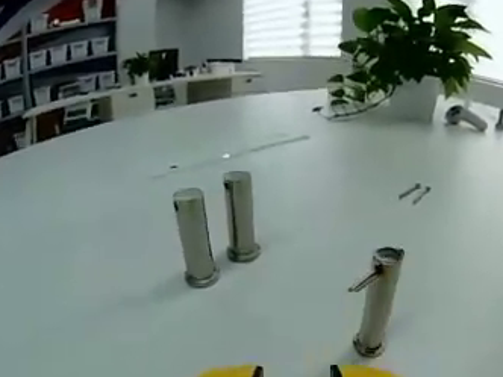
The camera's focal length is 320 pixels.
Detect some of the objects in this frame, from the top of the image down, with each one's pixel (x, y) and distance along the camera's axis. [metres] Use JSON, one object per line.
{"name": "white storage box", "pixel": [78, 49], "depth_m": 3.501}
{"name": "white storage box", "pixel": [58, 53], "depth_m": 3.321}
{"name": "black computer monitor", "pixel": [164, 62], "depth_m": 3.081}
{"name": "green potted plant", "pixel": [137, 67], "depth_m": 2.700}
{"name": "silver metal cylinder", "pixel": [190, 206], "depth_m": 0.187}
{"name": "silver metal cylinder", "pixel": [243, 246], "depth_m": 0.236}
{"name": "silver metal cylinder", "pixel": [381, 283], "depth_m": 0.140}

